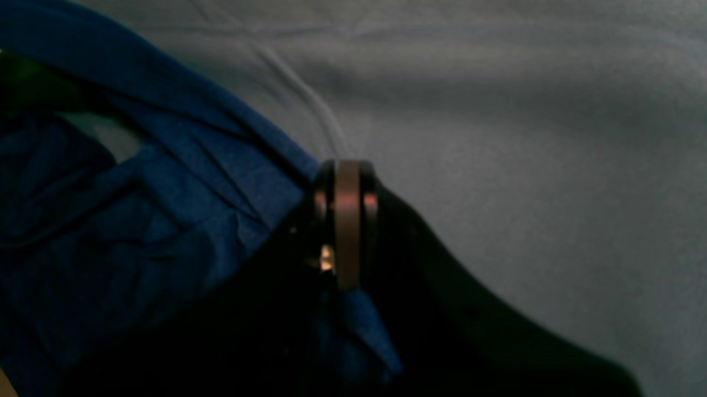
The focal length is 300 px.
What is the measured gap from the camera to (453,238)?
0.144 meters

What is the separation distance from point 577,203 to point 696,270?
0.046 meters

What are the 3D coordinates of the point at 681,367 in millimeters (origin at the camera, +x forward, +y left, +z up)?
(112, -124, -64)

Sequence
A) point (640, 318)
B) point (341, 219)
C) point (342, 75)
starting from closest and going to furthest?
point (341, 219) → point (640, 318) → point (342, 75)

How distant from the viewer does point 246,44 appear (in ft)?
0.665

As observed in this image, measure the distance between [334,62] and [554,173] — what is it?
12.8 cm

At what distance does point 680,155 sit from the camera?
0.386 feet

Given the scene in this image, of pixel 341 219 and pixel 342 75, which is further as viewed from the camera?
pixel 342 75

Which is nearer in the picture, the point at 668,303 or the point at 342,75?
the point at 668,303

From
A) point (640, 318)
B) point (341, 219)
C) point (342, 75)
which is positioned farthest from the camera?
point (342, 75)

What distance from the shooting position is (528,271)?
13.2 centimetres

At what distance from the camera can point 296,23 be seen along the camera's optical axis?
189 millimetres

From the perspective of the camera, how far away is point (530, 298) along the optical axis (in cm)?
13.1

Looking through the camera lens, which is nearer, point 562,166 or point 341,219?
point 341,219

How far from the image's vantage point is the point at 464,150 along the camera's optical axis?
14.7 centimetres

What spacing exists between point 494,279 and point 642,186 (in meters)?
0.069

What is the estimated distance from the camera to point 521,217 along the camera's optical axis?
5.32 inches

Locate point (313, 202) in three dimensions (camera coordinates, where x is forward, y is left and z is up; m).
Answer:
(0.090, 0.012, -0.001)

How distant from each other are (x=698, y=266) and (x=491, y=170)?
8.3 centimetres

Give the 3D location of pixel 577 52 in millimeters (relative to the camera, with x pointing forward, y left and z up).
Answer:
(133, -99, 65)

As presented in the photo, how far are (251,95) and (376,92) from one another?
8.6cm

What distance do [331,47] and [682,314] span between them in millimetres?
203

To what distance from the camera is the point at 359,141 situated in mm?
167
